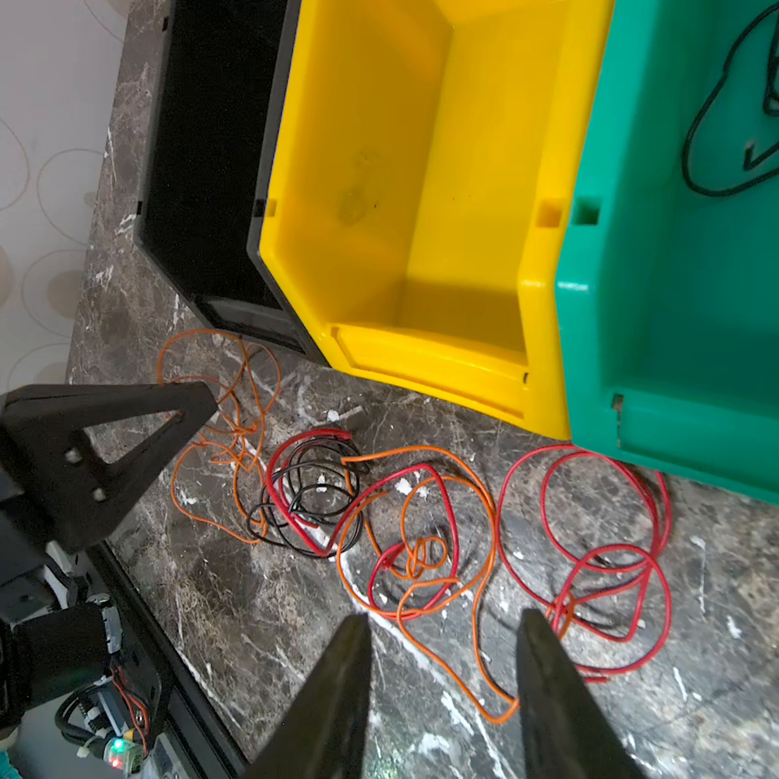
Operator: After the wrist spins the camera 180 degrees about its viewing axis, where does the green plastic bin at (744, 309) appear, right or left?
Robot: left
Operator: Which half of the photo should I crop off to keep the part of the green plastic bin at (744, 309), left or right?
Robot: left
